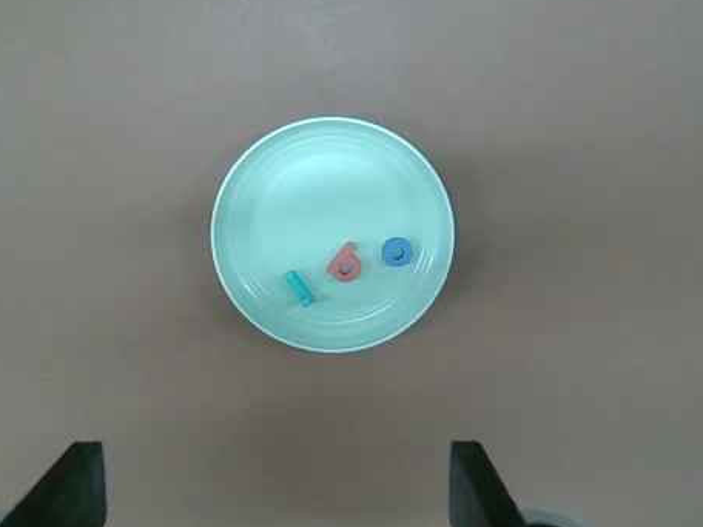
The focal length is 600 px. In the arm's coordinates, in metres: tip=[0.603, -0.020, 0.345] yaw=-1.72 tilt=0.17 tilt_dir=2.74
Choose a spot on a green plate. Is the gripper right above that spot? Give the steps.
Green plate: at (327, 184)
Going straight down, the gripper lands at: (321, 198)
Gap right in the picture ≈ 0.006 m
Gap up in the picture ≈ 0.013 m
Picture right, in the arm's axes = (cos(yaw), sin(yaw)) = (cos(-1.72), sin(-1.72)) = (-0.149, -0.989)
Picture up, in the arm's axes = (-sin(yaw), cos(yaw)) = (0.989, -0.149)
Move = gap right * picture right + gap up * picture up = 0.006 * (-0.149, -0.989) + 0.013 * (0.989, -0.149) = (0.012, -0.008) m
Target = tip + move = (0.603, -0.020) + (0.012, -0.008) = (0.615, -0.028) m
Length of the move = sqrt(0.012^2 + (-0.008)^2) = 0.014 m
Lined up (within 0.02 m)? 0.014 < 0.02, so yes
